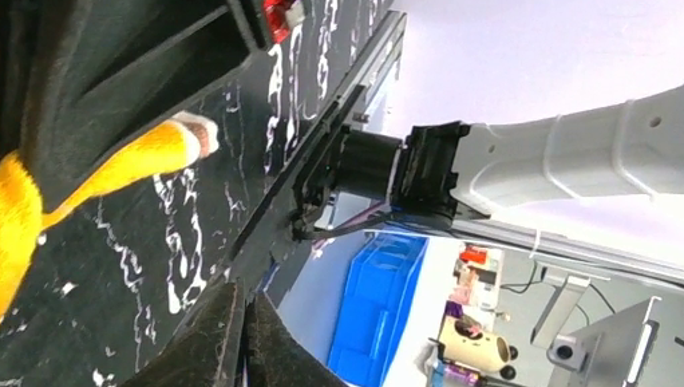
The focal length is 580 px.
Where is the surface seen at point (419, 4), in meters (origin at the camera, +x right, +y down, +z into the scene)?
(0.093, -0.236, 0.761)

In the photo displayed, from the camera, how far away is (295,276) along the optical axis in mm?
554

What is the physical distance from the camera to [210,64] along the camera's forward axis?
16.7cm

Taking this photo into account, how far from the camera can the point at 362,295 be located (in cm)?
84.8

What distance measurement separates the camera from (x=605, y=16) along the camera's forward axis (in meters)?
0.715

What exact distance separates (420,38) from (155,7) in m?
0.673

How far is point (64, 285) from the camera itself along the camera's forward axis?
207mm

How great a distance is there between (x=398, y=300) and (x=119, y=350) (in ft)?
2.005

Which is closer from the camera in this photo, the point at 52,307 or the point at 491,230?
the point at 52,307

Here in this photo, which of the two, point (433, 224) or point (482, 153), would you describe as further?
point (433, 224)

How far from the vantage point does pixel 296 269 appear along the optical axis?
54.7 cm

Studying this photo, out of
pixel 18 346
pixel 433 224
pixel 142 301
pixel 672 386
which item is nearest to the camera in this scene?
pixel 18 346

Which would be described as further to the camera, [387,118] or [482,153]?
[387,118]

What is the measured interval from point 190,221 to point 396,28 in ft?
1.709

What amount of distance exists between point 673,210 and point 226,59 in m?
0.756

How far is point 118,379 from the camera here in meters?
0.262

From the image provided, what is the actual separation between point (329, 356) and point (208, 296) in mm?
546

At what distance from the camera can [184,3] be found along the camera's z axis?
0.154m

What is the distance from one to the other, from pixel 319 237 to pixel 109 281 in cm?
31.0

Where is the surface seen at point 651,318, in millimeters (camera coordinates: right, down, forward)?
(421, 173, 860)

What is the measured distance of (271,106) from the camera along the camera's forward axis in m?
0.386

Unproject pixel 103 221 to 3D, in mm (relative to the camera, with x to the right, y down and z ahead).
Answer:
(-97, 11, 224)

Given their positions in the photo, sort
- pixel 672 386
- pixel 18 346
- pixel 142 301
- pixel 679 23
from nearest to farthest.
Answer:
pixel 18 346 → pixel 142 301 → pixel 679 23 → pixel 672 386
